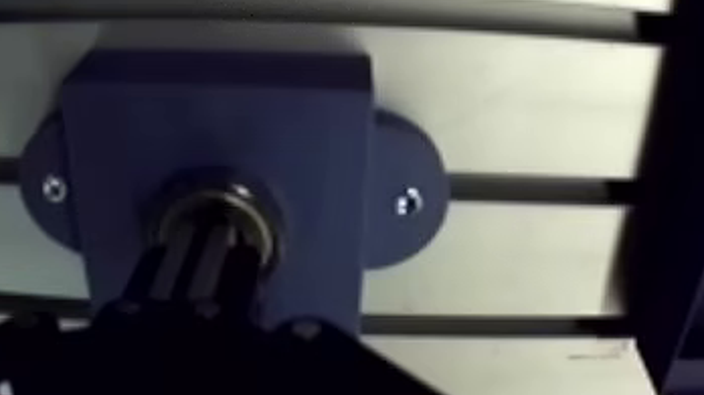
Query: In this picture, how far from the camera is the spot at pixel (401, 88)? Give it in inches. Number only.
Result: 7.9
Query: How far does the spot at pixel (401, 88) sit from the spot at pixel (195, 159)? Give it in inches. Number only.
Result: 2.2
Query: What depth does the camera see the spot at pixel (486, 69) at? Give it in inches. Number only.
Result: 7.8
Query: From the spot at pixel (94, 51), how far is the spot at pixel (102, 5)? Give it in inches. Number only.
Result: 0.5
